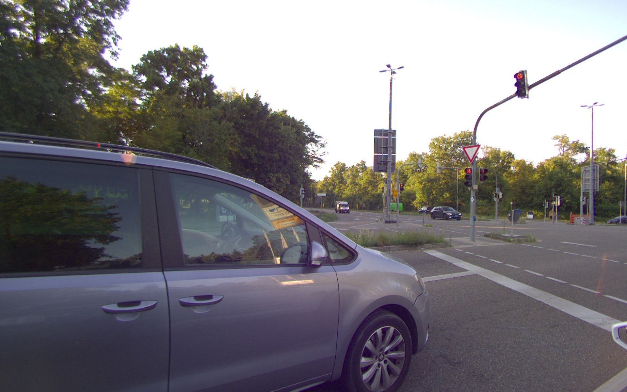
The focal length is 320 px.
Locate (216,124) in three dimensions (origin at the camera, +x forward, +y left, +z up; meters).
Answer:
(26.07, 8.08, 5.76)

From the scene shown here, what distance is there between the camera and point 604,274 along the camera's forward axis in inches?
274

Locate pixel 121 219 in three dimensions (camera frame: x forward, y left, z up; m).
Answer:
(1.54, 0.93, -0.10)

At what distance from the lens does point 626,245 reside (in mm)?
12117

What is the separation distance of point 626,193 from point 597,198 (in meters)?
5.68

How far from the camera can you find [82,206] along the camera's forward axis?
1535 millimetres

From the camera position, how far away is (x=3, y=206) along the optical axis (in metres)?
1.44

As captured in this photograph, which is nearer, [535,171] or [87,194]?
[87,194]

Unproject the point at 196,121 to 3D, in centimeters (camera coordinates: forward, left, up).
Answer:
(2674, 997, 615)

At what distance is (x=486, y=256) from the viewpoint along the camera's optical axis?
8971 millimetres

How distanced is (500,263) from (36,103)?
76.8 feet

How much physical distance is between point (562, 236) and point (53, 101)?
2832cm

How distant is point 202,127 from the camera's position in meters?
25.9

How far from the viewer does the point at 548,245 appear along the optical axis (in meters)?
12.0

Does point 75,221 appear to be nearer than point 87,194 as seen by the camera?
Yes

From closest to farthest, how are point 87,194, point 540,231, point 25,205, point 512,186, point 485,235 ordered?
point 25,205 → point 87,194 → point 485,235 → point 540,231 → point 512,186

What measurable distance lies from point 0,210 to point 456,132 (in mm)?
85002

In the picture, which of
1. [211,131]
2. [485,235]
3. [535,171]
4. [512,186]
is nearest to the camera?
[485,235]

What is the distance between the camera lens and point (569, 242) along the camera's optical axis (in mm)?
12879

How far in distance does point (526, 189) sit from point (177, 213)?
72.6m

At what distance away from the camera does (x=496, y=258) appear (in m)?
8.75

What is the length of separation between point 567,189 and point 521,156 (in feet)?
35.5

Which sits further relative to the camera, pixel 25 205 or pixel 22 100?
pixel 22 100
